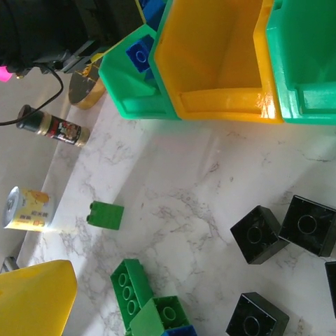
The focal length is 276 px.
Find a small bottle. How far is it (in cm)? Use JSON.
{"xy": [51, 126], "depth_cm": 45.3}
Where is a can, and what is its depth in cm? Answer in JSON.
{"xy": [27, 208], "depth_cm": 47.6}
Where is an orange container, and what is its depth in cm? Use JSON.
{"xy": [216, 56], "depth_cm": 30.3}
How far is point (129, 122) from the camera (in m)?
0.416
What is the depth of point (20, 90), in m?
0.583
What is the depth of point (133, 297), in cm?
28.0
